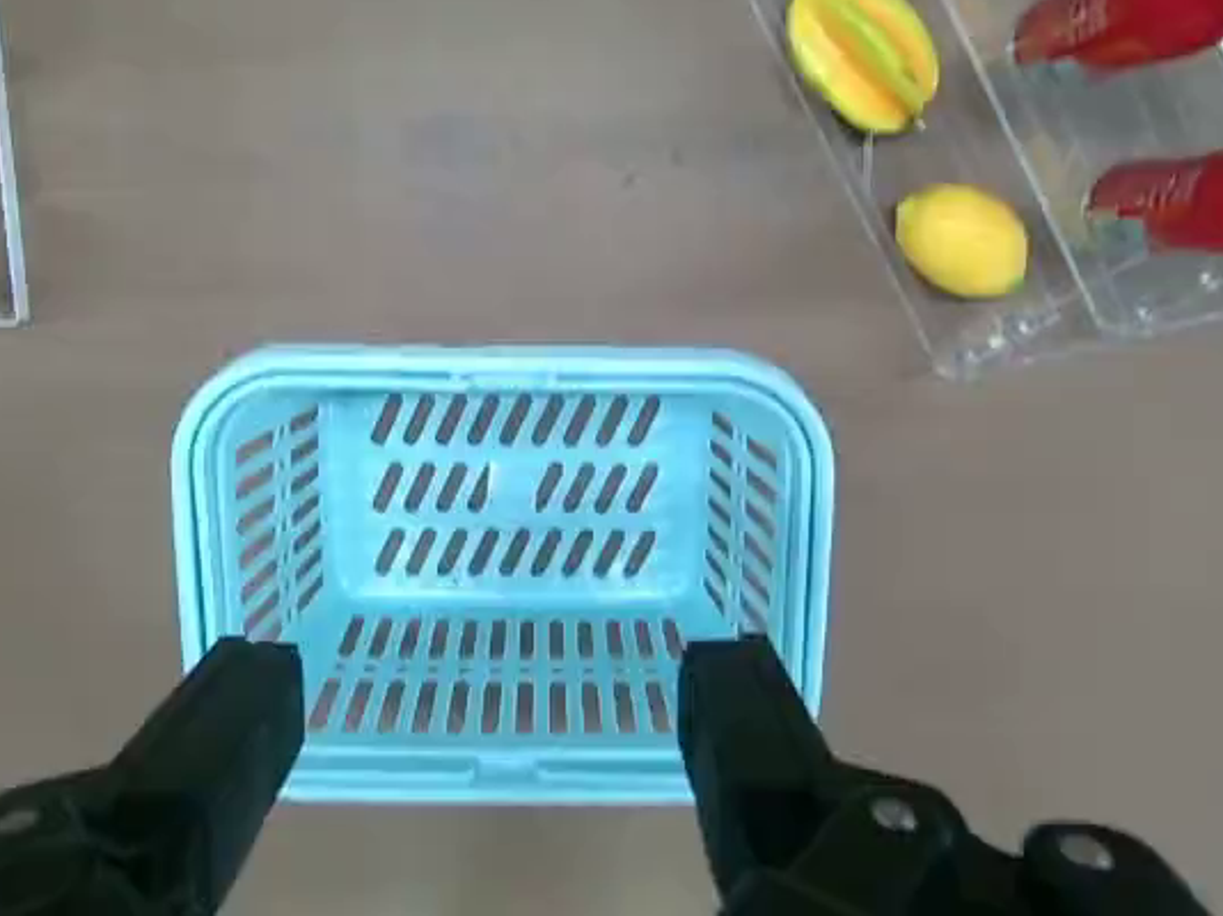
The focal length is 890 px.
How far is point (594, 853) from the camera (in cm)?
66.8
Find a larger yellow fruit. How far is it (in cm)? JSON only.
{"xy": [864, 46], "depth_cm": 51.3}
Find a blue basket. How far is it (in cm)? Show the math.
Position in the image: (502, 367)
Endpoints: (175, 575), (830, 575)
Apparent span = 830 - 175 = 655 px
True span ≈ 32.9 cm
Distance = focal length · true span / apparent span = 890 · 32.9 / 655 = 44.7 cm
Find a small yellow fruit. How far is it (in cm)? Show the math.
Position in the image: (960, 241)
Endpoints: (896, 241), (1029, 241)
Apparent span = 1029 - 896 = 133 px
True span ≈ 7.9 cm
Distance = focal length · true span / apparent span = 890 · 7.9 / 133 = 52.9 cm
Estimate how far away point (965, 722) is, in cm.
65.1
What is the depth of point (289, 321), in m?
0.60
